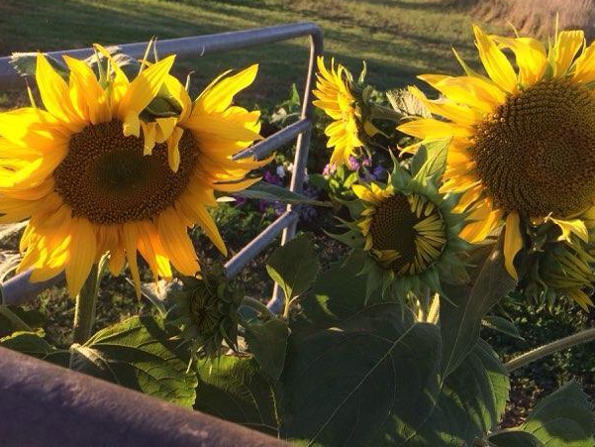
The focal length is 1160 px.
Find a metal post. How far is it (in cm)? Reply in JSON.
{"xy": [299, 157], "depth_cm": 178.9}
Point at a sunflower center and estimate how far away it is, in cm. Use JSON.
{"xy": [121, 174], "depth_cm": 84.7}
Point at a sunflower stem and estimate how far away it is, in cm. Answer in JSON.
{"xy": [568, 343], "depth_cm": 105.8}
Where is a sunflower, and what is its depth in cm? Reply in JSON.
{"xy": [113, 167], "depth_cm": 84.7}
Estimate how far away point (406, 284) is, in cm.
88.9
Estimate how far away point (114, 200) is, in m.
0.862
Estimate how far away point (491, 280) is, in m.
0.891
